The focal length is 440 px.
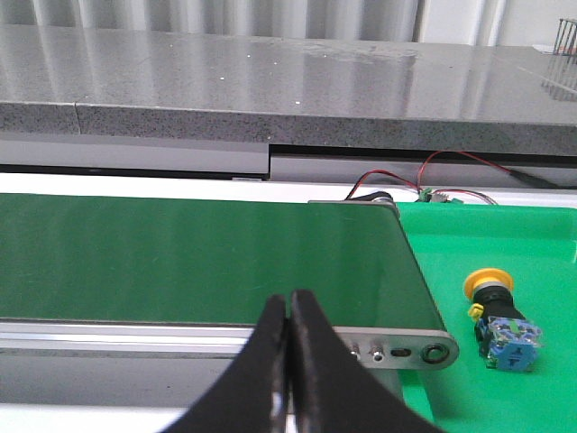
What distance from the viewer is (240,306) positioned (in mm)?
264

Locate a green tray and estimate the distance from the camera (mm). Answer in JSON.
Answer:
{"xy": [505, 234], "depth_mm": 437}

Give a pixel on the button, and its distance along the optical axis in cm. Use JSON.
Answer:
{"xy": [500, 317], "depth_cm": 30.9}

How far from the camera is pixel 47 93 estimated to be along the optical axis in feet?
1.696

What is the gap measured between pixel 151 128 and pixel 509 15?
2.662ft

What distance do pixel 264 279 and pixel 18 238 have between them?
0.179 metres

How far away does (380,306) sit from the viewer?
26.6 cm

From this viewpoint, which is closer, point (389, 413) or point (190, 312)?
point (389, 413)

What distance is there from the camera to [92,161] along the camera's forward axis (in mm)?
533

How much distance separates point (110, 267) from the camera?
0.290 meters

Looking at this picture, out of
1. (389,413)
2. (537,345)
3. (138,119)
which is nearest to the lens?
(389,413)

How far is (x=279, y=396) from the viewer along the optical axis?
0.074 metres

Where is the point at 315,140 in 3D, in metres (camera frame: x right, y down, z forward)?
(0.026, -0.076, 0.500)

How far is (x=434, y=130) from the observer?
1.615 ft

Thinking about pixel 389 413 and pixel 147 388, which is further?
pixel 147 388

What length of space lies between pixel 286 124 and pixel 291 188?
0.077 metres

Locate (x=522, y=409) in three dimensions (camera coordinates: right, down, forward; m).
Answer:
(0.143, 0.126, 0.277)

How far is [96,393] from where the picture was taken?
0.273 m

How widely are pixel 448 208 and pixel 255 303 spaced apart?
0.816ft
